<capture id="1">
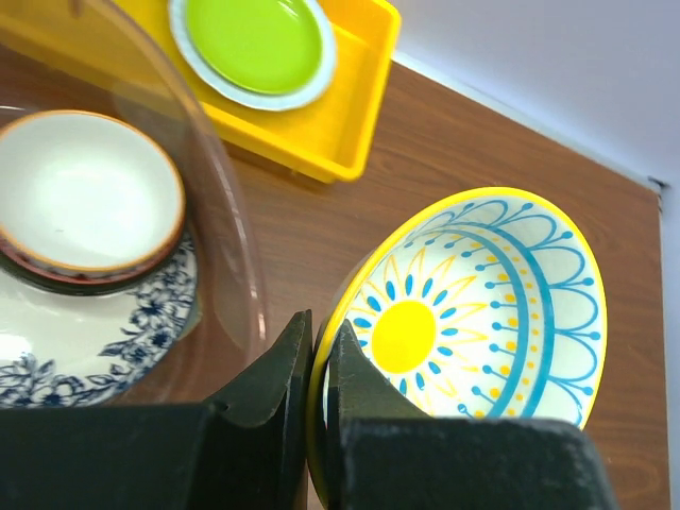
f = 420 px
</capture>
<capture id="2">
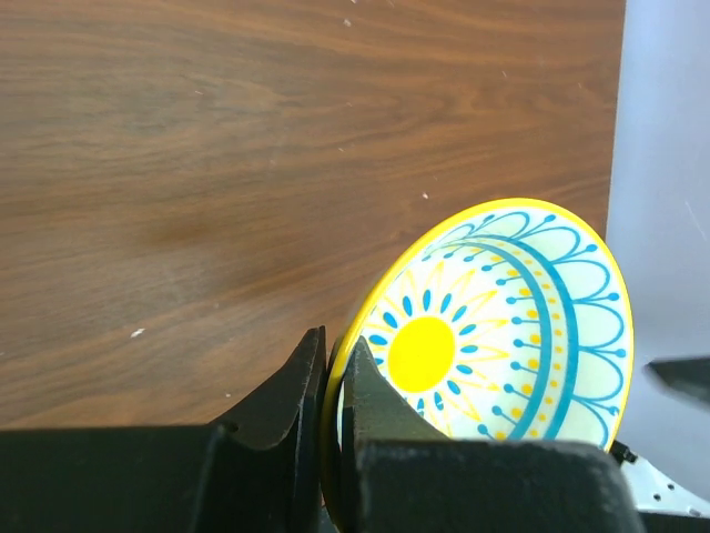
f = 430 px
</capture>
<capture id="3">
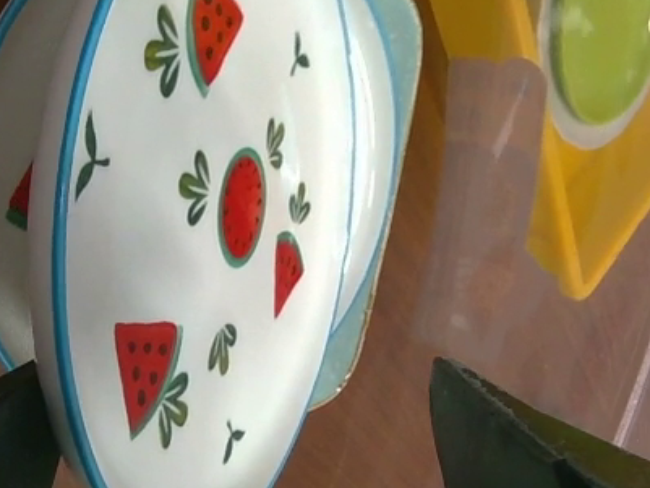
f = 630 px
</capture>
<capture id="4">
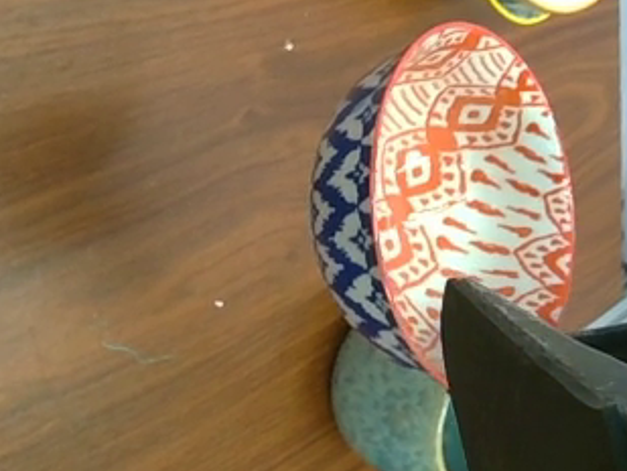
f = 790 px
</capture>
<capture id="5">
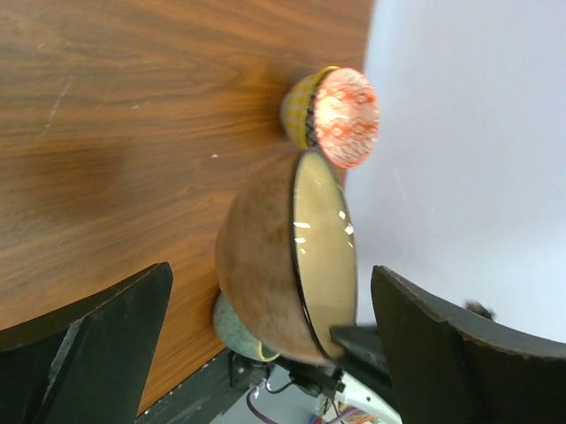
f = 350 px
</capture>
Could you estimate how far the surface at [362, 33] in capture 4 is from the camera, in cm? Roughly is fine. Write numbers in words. forty-five centimetres
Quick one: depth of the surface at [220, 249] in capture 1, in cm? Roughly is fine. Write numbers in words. thirty-three centimetres
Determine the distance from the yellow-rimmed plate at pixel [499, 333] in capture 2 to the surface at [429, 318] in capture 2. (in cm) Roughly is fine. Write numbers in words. three centimetres
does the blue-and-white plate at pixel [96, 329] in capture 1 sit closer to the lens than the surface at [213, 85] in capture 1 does yes
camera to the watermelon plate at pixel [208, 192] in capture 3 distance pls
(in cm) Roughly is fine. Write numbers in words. eighteen centimetres
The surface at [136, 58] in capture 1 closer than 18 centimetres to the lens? no
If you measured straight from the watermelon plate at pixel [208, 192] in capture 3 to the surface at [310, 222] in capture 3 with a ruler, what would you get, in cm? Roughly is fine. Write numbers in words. nine centimetres
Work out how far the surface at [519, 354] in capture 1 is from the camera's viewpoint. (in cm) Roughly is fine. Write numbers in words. seventeen centimetres
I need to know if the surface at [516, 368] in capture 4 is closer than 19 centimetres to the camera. yes
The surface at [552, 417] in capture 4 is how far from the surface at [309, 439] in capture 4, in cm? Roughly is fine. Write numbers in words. thirty-nine centimetres
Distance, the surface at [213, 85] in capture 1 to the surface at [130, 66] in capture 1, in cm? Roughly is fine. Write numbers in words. twelve centimetres
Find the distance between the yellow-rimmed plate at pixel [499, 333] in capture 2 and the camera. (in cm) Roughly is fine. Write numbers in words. eighteen centimetres
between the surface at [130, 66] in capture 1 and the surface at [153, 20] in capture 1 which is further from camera the surface at [153, 20] in capture 1
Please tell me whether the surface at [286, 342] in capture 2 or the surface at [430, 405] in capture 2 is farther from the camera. the surface at [286, 342] in capture 2
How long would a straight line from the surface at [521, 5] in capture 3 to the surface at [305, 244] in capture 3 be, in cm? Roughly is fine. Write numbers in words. sixteen centimetres
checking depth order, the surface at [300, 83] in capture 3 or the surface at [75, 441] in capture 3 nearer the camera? the surface at [75, 441] in capture 3
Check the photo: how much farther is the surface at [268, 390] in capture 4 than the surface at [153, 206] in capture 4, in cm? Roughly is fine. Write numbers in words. eight centimetres
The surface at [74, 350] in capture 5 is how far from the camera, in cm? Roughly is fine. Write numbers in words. eight centimetres
